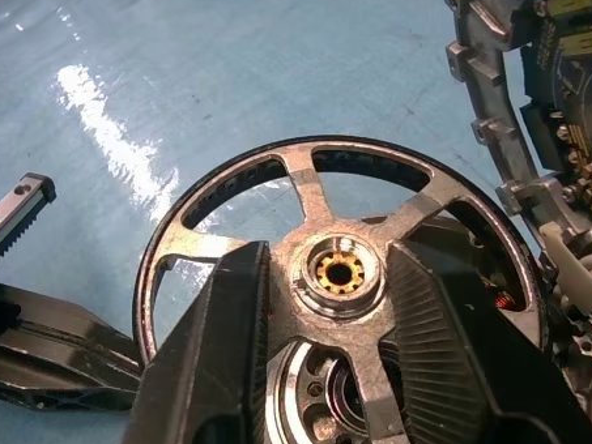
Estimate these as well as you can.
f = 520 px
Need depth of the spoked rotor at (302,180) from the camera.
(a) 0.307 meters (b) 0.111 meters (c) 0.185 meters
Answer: (b)
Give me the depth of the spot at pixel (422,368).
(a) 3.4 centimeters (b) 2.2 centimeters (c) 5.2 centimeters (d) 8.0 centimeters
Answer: (d)
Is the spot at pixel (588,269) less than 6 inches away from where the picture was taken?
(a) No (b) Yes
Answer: (b)
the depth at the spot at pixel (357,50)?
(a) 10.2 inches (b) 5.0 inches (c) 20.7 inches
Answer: (a)
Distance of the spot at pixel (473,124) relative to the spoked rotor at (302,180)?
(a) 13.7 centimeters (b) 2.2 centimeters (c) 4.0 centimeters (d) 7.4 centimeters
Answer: (c)
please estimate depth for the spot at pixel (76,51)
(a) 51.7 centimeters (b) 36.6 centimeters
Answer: (b)
